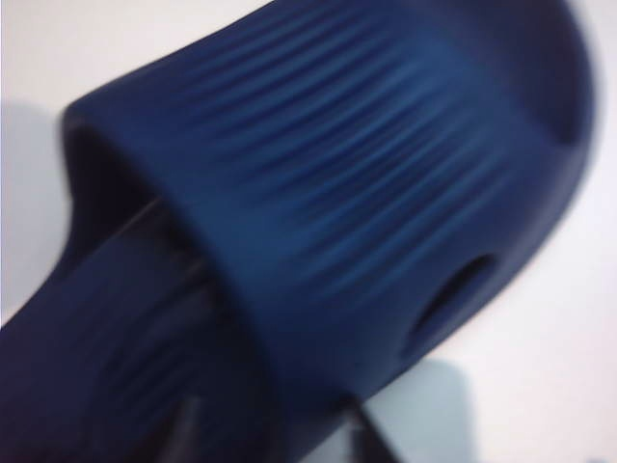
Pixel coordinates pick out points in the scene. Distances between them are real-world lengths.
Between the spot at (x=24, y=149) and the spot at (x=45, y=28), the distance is seven centimetres.
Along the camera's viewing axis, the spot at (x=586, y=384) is thirteen centimetres out.
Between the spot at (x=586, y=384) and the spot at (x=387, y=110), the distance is ten centimetres.
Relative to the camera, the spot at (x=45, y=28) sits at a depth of twenty-two centimetres.
